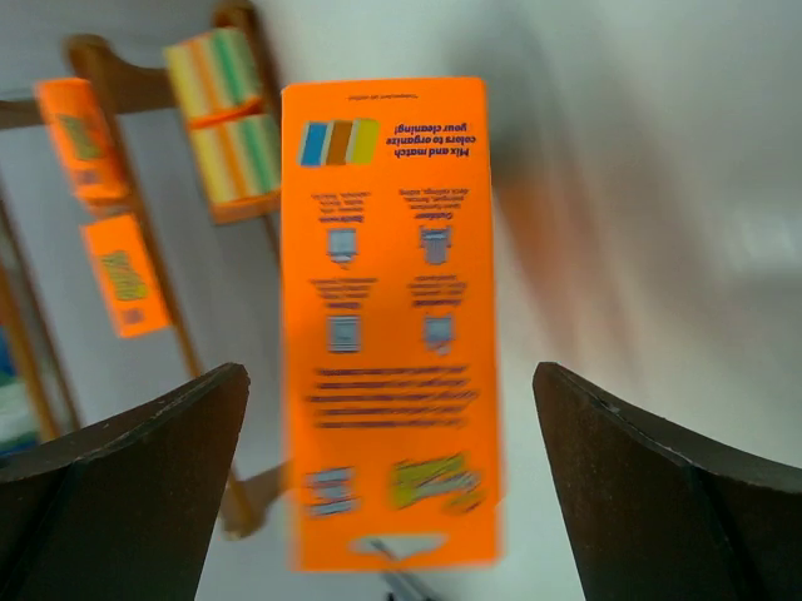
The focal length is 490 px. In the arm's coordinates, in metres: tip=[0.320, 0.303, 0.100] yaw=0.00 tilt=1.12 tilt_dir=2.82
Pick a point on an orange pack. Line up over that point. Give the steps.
Orange pack: pixel (389, 224)
Going straight down, the gripper lands at: (388, 371)
Offset right in the picture ~ -0.016 m
Offset up in the picture ~ 0.040 m
Picture right, in the arm's axes = (cos(yaw), sin(yaw)) = (cos(0.00), sin(0.00)) = (1.000, 0.000)
Picture up, in the arm's axes = (-sin(yaw), cos(yaw)) = (0.000, 1.000)
Move = offset right * picture right + offset up * picture up = -0.016 * (1.000, 0.000) + 0.040 * (0.000, 1.000) = (-0.016, 0.040) m
Target = tip + move = (0.320, 0.303) + (-0.016, 0.040) = (0.304, 0.343) m
Distance to move = sqrt((-0.016)**2 + 0.040**2) = 0.043 m
Lined up before moving (within 0.02 m)? 0.043 >= 0.02, so no
